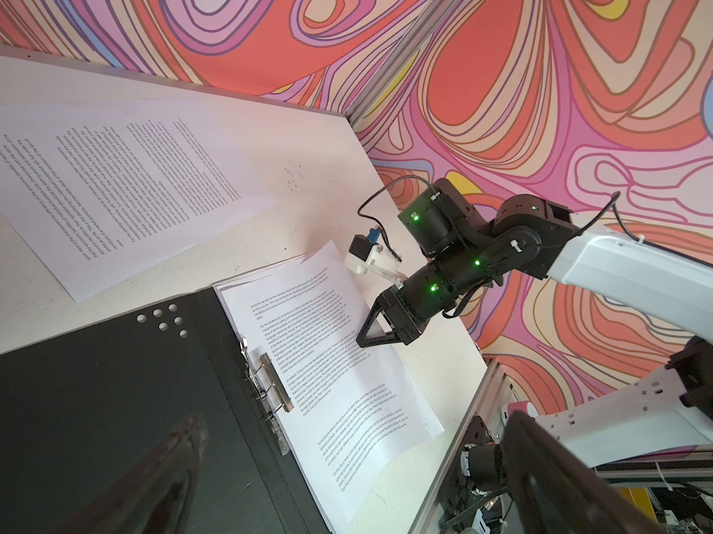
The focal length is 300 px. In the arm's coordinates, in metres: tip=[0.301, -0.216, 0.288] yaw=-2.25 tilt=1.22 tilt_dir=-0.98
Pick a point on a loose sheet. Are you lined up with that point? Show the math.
Loose sheet: at (97, 185)
Spot straight below the gripper: (152, 481)
Gap right in the picture ≈ -0.150 m
Gap up in the picture ≈ 0.258 m
Picture right, in the arm's axes = (cos(yaw), sin(yaw)) = (cos(-2.25), sin(-2.25)) = (-0.628, -0.778)
Picture up, in the arm's axes = (-sin(yaw), cos(yaw)) = (0.778, -0.628)
Move = gap right × picture right + gap up × picture up = -0.150 × (-0.628, -0.778) + 0.258 × (0.778, -0.628) = (0.295, -0.045) m
New position = tip + move = (0.301, -0.216) + (0.295, -0.045) = (0.596, -0.261) m
Distance to move = √(0.295² + (-0.045)²) = 0.298 m
Lined up (within 0.02 m)? 0.298 ≥ 0.02, so no
